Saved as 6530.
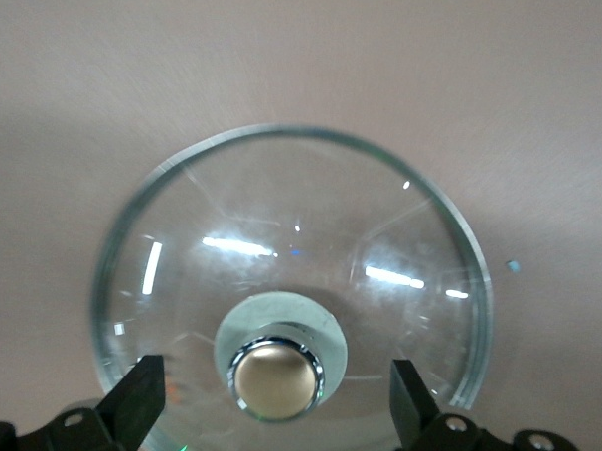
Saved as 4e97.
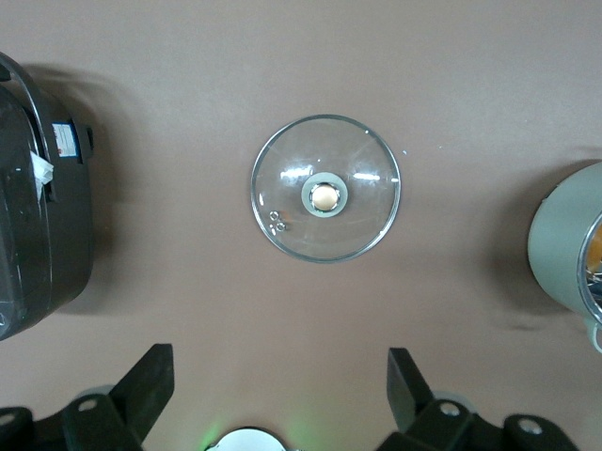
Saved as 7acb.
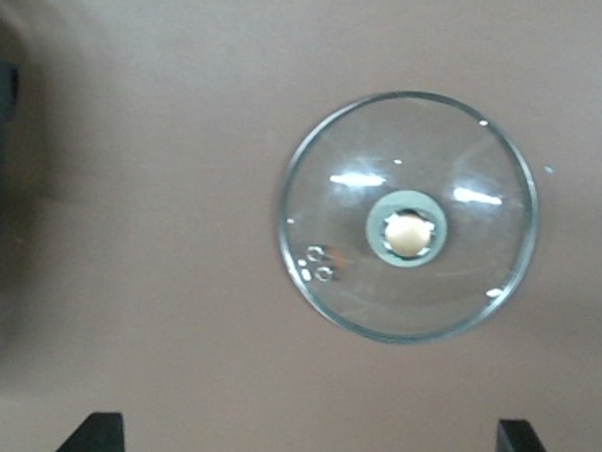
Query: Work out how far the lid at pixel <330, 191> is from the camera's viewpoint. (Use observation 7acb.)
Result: 598 mm
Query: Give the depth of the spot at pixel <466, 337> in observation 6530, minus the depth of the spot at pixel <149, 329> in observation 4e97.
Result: -431 mm
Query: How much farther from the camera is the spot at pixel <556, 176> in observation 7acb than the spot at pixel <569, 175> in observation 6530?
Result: 353 mm
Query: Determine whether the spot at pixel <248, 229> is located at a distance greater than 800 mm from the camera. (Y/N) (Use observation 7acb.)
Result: N
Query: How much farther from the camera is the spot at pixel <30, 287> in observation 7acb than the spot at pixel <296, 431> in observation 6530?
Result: 406 mm
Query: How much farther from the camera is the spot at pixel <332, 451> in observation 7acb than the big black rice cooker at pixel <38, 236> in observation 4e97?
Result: 190 mm
